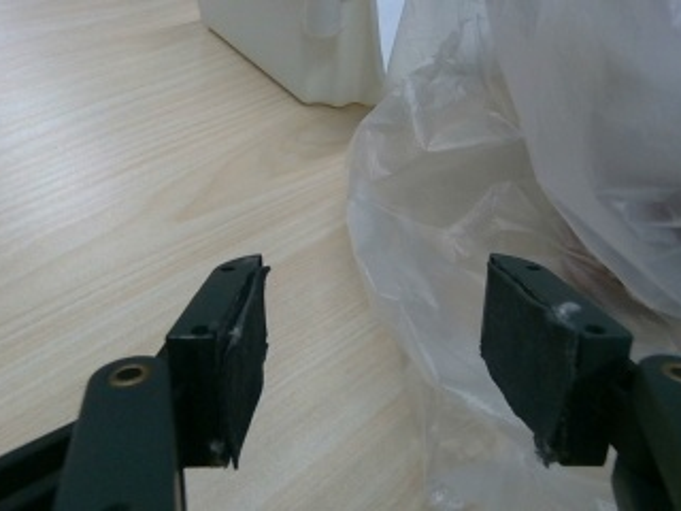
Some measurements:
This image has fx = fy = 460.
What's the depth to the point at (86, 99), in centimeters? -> 29.1 centimeters, roughly.
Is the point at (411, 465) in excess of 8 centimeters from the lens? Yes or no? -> Yes.
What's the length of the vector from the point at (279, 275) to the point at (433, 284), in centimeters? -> Best guess: 6.8 centimeters.
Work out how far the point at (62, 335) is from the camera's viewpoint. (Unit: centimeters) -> I'd say 18.4 centimeters.
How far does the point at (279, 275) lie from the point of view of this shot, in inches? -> Approximately 8.2 inches.
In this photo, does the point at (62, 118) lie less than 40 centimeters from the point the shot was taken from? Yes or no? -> Yes.
